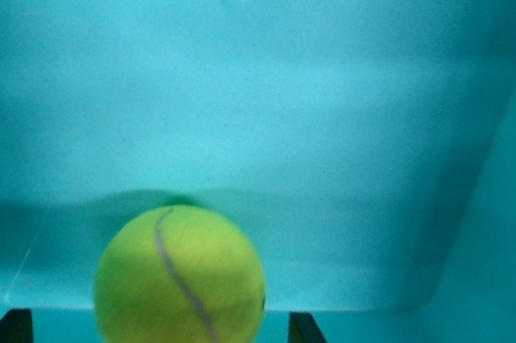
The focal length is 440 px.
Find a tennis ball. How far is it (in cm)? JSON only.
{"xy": [179, 280], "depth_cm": 15.8}
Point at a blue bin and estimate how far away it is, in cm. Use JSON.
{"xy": [315, 65], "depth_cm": 16.3}
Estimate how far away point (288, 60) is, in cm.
16.2
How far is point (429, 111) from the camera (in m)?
0.17
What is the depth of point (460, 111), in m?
0.17
